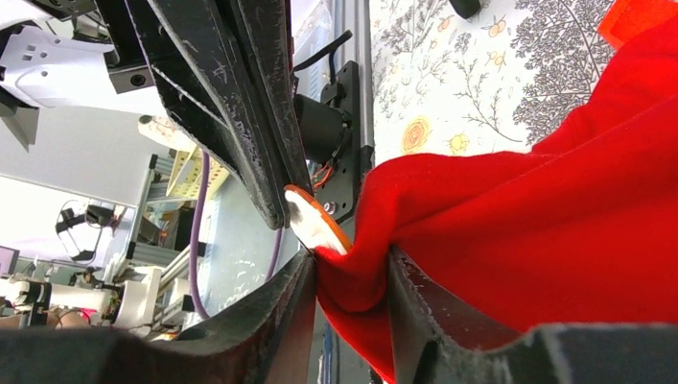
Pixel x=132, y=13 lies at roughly 14.7 cm from the camera.
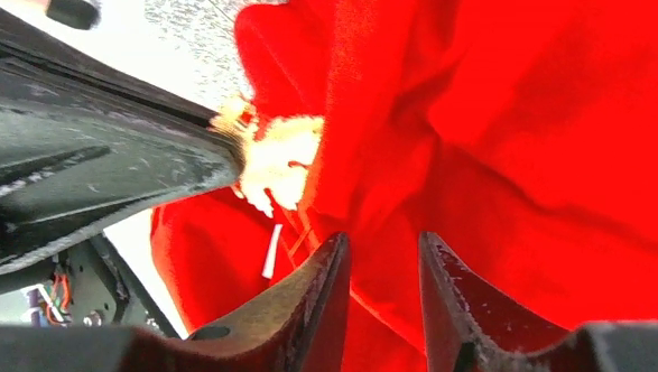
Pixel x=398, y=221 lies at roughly 17.6 cm from the camera.
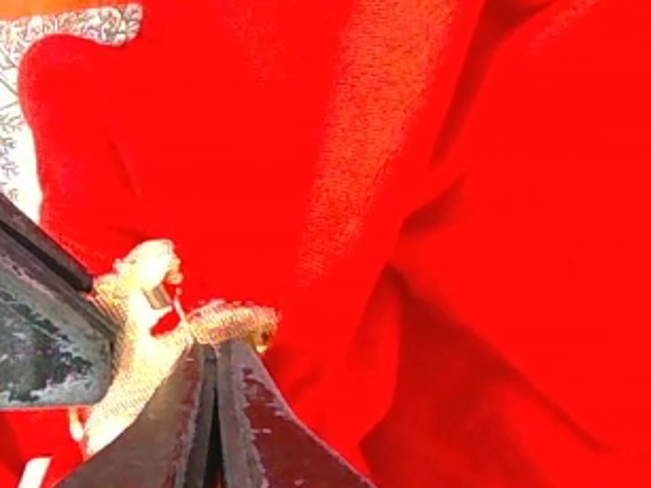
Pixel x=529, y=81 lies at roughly 18.9 cm from the camera.
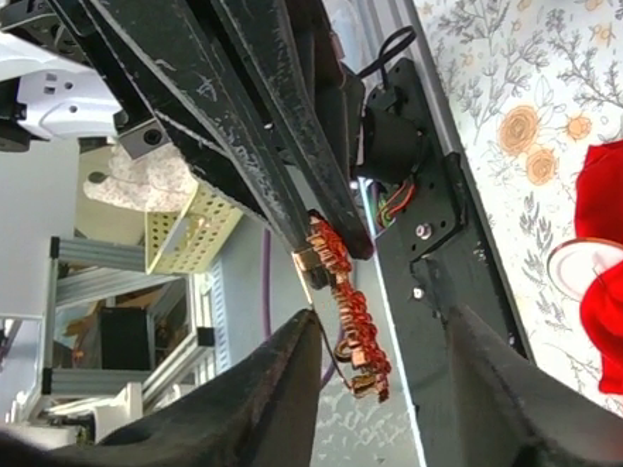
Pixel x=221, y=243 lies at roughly 90.5 cm from the camera.
